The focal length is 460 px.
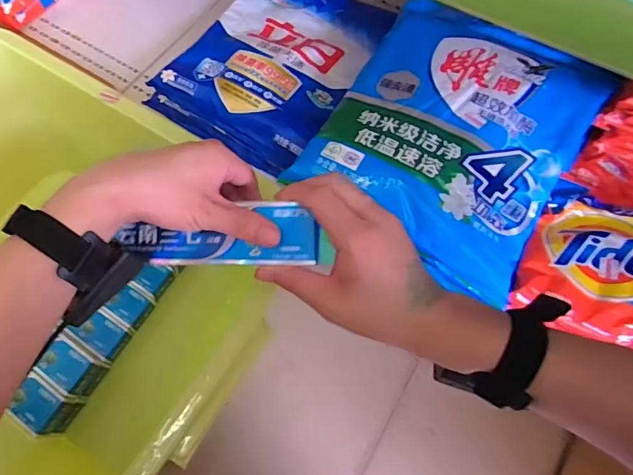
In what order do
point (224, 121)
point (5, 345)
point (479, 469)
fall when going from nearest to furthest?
point (5, 345) → point (224, 121) → point (479, 469)

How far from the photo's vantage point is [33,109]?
553 mm

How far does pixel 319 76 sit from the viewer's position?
63.3 cm

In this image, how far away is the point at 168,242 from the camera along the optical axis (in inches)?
14.51

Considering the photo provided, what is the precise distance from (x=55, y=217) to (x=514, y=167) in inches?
18.43

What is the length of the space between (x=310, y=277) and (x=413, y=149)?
0.780 ft

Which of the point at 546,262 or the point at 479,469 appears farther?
the point at 479,469

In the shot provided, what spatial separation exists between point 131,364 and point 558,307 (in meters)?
0.506

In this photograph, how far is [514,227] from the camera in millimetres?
526

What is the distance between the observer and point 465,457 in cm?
63.7

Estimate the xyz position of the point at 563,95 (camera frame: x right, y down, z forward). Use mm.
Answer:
(275, -165, 558)

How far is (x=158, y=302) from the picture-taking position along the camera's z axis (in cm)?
64.3

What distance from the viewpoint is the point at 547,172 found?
545 millimetres

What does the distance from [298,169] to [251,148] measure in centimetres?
9.5

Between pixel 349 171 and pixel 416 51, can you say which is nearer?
pixel 349 171

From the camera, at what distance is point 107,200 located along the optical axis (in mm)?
292

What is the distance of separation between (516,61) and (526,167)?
0.436 ft

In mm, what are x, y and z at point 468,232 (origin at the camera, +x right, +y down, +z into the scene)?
(153, -8, 507)

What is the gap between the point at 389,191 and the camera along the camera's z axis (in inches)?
20.13

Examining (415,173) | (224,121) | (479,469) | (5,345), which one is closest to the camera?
(5,345)

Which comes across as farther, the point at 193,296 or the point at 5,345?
the point at 193,296

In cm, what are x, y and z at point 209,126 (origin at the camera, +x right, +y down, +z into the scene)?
(-14.6, -15.1, 59.5)

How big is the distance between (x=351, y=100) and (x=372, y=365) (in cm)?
35.6
